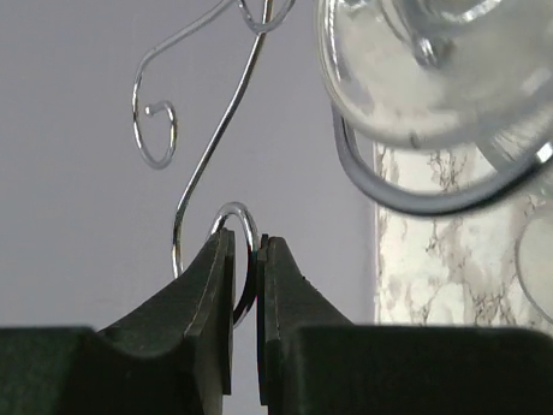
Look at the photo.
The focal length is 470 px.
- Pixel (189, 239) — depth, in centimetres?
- Its depth is about 50.2cm.
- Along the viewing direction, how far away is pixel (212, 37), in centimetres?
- It's roughly 51.0cm from the lens.
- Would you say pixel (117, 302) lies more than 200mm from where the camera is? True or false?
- True.
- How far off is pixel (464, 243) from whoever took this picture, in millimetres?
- Around 477mm.
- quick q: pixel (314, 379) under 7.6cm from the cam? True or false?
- True.
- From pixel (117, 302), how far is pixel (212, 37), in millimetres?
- Looks like 297mm.
